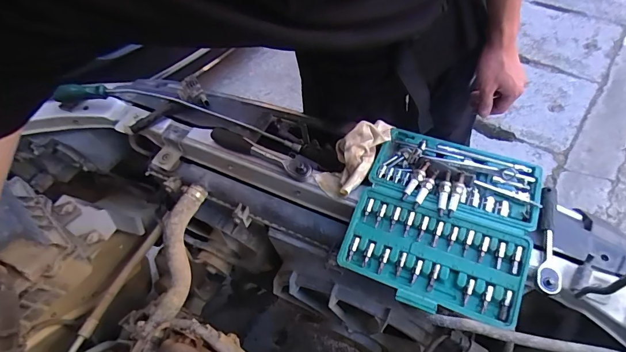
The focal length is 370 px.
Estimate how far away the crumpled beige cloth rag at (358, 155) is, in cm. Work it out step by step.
Opposite edges: (382, 120), (325, 194)
Real span across the view ≈ 14.6 cm
Span in pixels = √((382 - 325)² + (194 - 120)²) = 93 px
Depth = focal length · real span / span in pixels = 370 · 14.6 / 93 = 58.1 cm
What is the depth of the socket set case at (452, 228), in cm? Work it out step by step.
Opposite edges: (354, 209), (530, 257)
Real span across the view ≈ 26.1 cm
Span in pixels = √((530 - 354)² + (257 - 209)²) = 182 px
Depth = focal length · real span / span in pixels = 370 · 26.1 / 182 = 53.1 cm
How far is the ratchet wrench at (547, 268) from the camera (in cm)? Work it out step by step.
Opposite edges: (549, 187), (548, 295)
Real span across the view ≈ 14.2 cm
Span in pixels = √((549 - 548)² + (295 - 187)²) = 108 px
Depth = focal length · real span / span in pixels = 370 · 14.2 / 108 = 48.6 cm
